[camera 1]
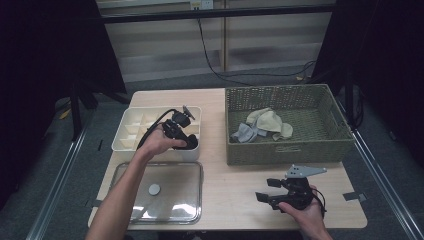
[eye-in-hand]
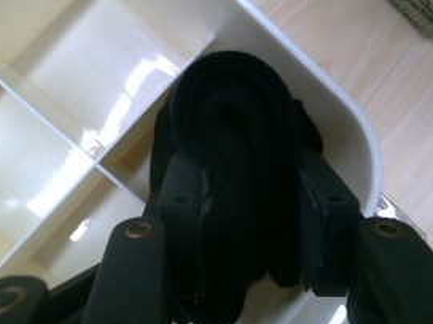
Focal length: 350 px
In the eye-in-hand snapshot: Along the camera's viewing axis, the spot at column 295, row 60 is nine centimetres out.
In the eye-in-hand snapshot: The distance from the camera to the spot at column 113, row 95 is fifteen centimetres.
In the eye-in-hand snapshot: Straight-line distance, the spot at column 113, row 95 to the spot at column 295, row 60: nine centimetres.
